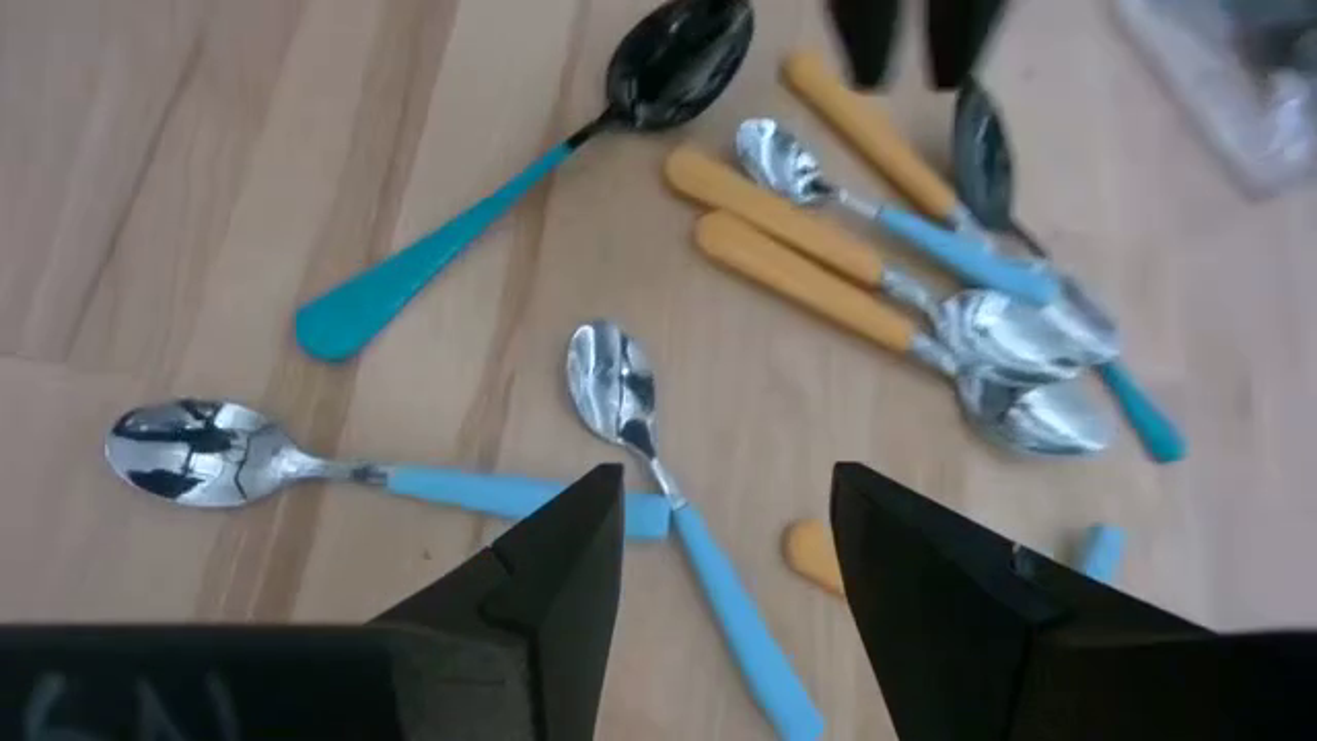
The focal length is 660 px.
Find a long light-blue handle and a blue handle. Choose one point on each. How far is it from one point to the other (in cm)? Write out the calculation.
Long light-blue handle: pixel (984, 268), depth ≈ 28.5 cm
Blue handle: pixel (505, 497), depth ≈ 20.4 cm
Gap across the image ≈ 20.5 cm
Depth gap = 28.5 - 20.4 = 8.1 cm
Distance = √(gap across the image² + depth gap²) = √(20.5² + 8.1²) = 22.0 cm
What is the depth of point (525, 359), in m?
0.222
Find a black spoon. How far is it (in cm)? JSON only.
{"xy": [680, 54], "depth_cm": 24.7}
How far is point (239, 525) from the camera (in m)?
0.185
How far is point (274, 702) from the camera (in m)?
0.035
